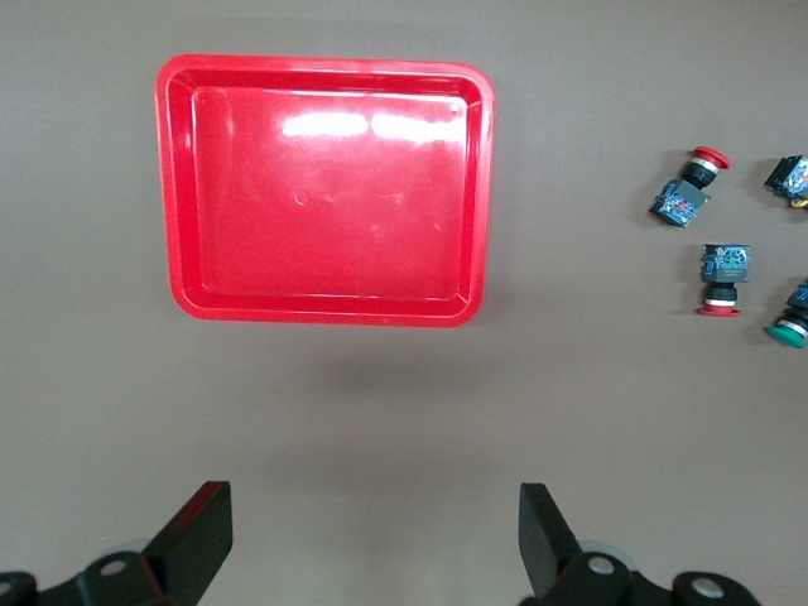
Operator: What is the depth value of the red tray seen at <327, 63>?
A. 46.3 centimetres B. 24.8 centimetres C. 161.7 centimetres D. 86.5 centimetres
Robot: A.
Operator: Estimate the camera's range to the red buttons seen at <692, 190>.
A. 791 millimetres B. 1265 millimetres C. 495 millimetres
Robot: C.
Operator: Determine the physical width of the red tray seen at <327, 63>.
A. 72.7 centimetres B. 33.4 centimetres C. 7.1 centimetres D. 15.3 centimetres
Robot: B.
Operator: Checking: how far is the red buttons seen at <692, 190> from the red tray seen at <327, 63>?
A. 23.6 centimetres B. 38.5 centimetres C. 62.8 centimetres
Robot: B.
